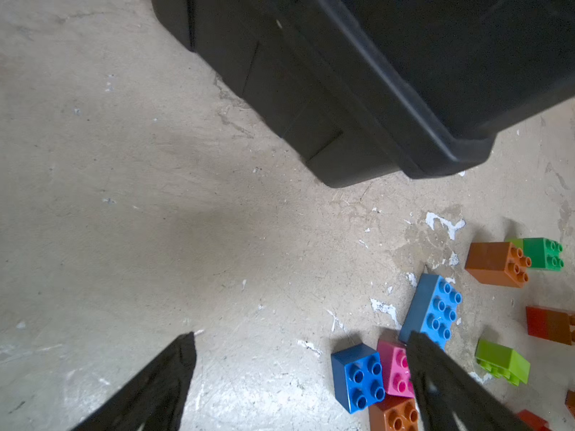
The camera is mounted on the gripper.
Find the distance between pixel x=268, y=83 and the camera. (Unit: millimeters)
Roughly 147 mm.

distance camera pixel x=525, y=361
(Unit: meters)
Its depth is about 0.221 m.

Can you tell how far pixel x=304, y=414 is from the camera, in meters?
Roughly 0.175 m.

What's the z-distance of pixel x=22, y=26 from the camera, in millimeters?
About 148 mm from the camera.

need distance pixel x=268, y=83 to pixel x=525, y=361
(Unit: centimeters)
They're about 32.9 cm apart.

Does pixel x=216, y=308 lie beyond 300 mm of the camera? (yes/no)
no

